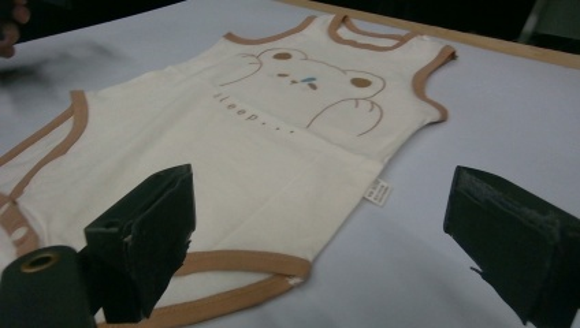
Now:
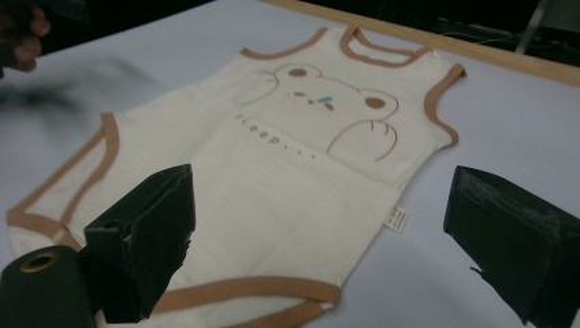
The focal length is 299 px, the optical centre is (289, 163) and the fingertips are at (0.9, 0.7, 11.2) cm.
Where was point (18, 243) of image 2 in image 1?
out of view
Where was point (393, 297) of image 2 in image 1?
[370, 272]
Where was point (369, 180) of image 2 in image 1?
[350, 153]
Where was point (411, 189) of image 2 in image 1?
[394, 162]
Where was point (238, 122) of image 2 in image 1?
[216, 100]
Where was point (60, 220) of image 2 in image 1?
[10, 194]
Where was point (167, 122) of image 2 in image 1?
[141, 100]
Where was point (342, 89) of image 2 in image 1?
[327, 70]
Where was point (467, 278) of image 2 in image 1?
[453, 255]
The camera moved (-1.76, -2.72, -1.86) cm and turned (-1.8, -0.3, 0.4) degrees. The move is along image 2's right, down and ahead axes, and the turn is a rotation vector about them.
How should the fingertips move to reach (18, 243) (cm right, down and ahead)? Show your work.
In image 1: out of view, so can't triangulate
Estimated depth ≈ 21.4 cm
Right of the camera ≈ -19.6 cm
Down from the camera ≈ 5.8 cm
From the fingertips = (right, down, depth) - fingertips = (-19.6, 5.8, 21.4) - (0.9, 0.7, 11.2) = (-20.5, 5.1, 10.2) cm
Between the fingers? no
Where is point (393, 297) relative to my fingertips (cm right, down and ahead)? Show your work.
In image 1: (370, 272)
Lens distortion: small
With the camera's turn undone = (370, 272) rotated by (1.8, 0.3, -0.4) degrees = (372, 261)
Disparity in y = 261 - 297 = -36 px
Pixels from centre = 261 - 163 = 98 px
Depth = (focal length × move down - pixels from centre × move ahead) / disparity = (299 × (-2.72) - 98 × (-1.86)) / (-36) = (-813.28 - (-182.28)) / (-36) = -631 / (-36) = 17.5 cm
Right of the camera = (x - centre x) × depth / focal length = (393 - 289) × 17.5 / 299 = 6.1 cm
Down from the camera = (y - centre y) × depth / focal length = (297 - 163) × 17.5 / 299 = 7.8 cm
From the fingertips = (right, down, depth) - fingertips = (6.1, 7.8, 17.5) - (0.9, 0.7, 11.2) = (5.2, 7.1, 6.3) cm
Between the fingers? no
